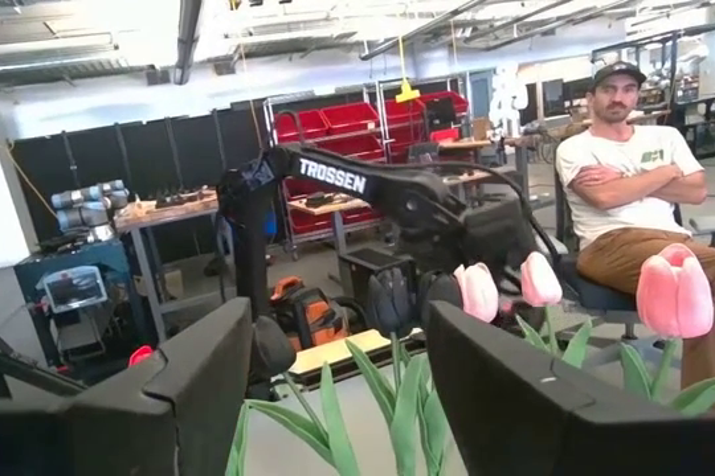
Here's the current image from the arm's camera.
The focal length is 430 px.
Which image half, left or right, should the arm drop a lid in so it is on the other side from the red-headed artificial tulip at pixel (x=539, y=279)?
left
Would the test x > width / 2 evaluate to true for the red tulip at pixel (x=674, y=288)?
yes
